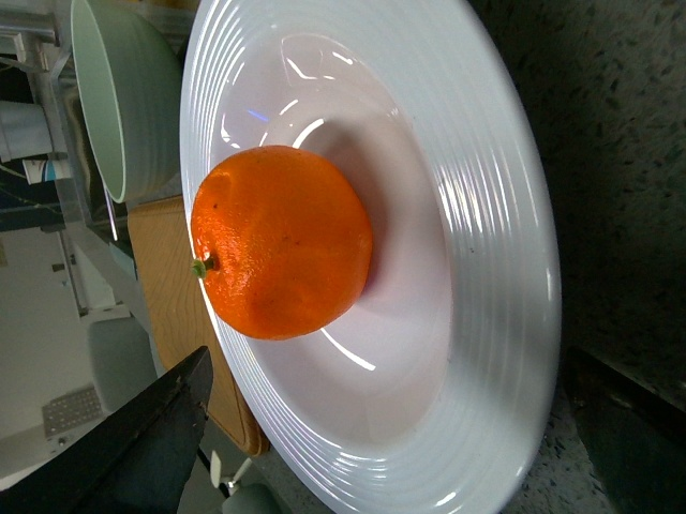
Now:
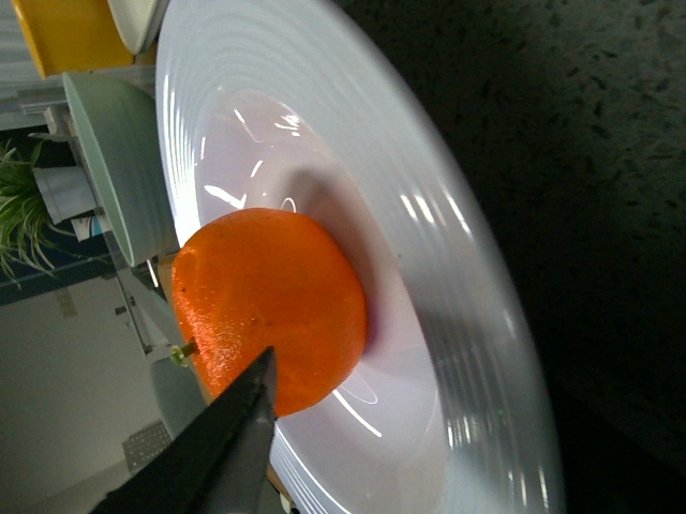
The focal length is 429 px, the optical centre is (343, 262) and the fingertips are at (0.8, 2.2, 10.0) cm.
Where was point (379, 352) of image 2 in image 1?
[376, 295]
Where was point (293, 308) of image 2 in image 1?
[319, 232]
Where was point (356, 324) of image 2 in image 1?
[363, 263]
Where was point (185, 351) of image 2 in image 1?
[206, 265]
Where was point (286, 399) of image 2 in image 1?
[294, 320]
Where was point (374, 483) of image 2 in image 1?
[344, 409]
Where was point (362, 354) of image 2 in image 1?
[360, 294]
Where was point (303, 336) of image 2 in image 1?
[323, 260]
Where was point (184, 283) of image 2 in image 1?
[217, 199]
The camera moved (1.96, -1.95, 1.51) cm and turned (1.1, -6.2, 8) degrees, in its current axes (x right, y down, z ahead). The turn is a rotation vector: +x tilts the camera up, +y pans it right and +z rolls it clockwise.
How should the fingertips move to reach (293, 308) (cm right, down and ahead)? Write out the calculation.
Same point in image 1: (319, 232)
Lens distortion: small
With the camera's turn undone = (319, 232) rotated by (-1.1, 6.2, -8) degrees = (362, 241)
Parallax in x = 362 - 293 = 69 px
Pixels from centre = 362 - 343 = 19 px
Depth = (focal length * move right - pixels from centre * move ahead) / parallax = (429 * 1.96 - 19 * 1.51) / 69 = (840.84 - 28.69) / 69 = 812.15 / 69 = 11.8 cm
Right of the camera = (x - centre x) * depth / focal length = (293 - 343) * 11.8 / 429 = -1.4 cm
Down from the camera = (y - centre y) * depth / focal length = (308 - 262) * 11.8 / 429 = 1.3 cm
Offset = (right, down, depth) - fingertips = (-1.4, 1.3, 11.8) - (0.8, 2.2, 10.0) = (-2.2, -0.9, 1.8) cm
If I closed now, would that point be between the fingertips? no
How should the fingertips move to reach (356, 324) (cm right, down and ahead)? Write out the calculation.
Same point in image 1: (363, 263)
Lens distortion: small
With the camera's turn undone = (363, 263) rotated by (-1.1, 6.2, -8) degrees = (410, 265)
Parallax in y = 265 - 324 = -59 px
Pixels from centre = 265 - 262 = 3 px
Depth = (focal length * move down - pixels from centre * move ahead) / parallax = (429 * (-1.95) - 3 * 1.51) / (-59) = (-836.55 - 4.53) / (-59) = -841.08 / (-59) = 14.3 cm
Right of the camera = (x - centre x) * depth / focal length = (356 - 343) * 14.3 / 429 = 0.4 cm
Down from the camera = (y - centre y) * depth / focal length = (324 - 262) * 14.3 / 429 = 2.1 cm
Offset = (right, down, depth) - fingertips = (0.4, 2.1, 14.3) - (0.8, 2.2, 10.0) = (-0.4, -0.1, 4.3) cm
If I closed now, would that point be between the fingertips? no
